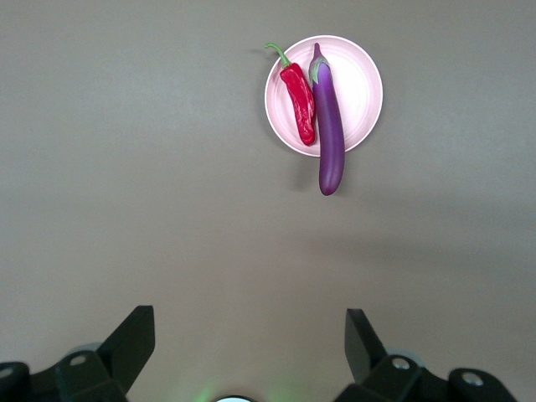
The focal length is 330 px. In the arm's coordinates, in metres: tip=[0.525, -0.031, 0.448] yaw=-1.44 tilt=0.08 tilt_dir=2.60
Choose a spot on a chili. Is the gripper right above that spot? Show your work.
Chili: at (300, 105)
Where the gripper would land: (277, 201)
Error right in the picture ≈ 0.042 m
Error up in the picture ≈ 0.168 m
Picture right, in the arm's axes = (cos(yaw), sin(yaw)) = (cos(-1.44), sin(-1.44)) = (0.130, -0.991)
Picture up, in the arm's axes = (-sin(yaw), cos(yaw)) = (0.991, 0.130)
Move = error right * picture right + error up * picture up = 0.042 * (0.130, -0.991) + 0.168 * (0.991, 0.130) = (0.172, -0.020) m
New position = tip + move = (0.525, -0.031) + (0.172, -0.020) = (0.697, -0.051) m
Distance to move = sqrt(0.172^2 + (-0.020)^2) = 0.173 m
Lined up (within 0.02 m)? 0.173 >= 0.02, so no
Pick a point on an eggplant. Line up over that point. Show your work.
Eggplant: at (329, 126)
Where the gripper would land: (277, 201)
Error right in the picture ≈ 0.089 m
Error up in the picture ≈ 0.131 m
Picture right, in the arm's axes = (cos(yaw), sin(yaw)) = (cos(-1.44), sin(-1.44)) = (0.130, -0.991)
Picture up, in the arm's axes = (-sin(yaw), cos(yaw)) = (0.991, 0.130)
Move = error right * picture right + error up * picture up = 0.089 * (0.130, -0.991) + 0.131 * (0.991, 0.130) = (0.141, -0.071) m
New position = tip + move = (0.525, -0.031) + (0.141, -0.071) = (0.666, -0.102) m
Distance to move = sqrt(0.141^2 + (-0.071)^2) = 0.158 m
Lined up to begin with (within 0.02 m)? 0.158 >= 0.02, so no
